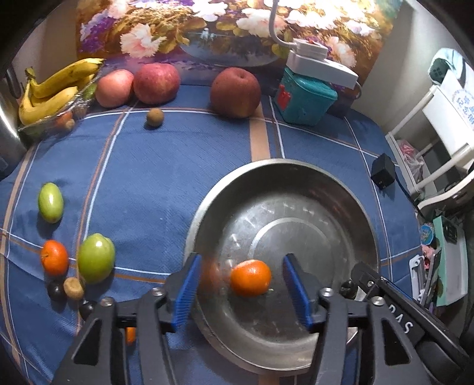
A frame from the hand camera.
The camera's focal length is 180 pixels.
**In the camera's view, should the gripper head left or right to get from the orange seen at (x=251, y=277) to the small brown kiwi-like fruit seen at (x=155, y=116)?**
Left.

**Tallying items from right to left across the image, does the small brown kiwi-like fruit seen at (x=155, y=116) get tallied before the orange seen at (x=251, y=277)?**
No.

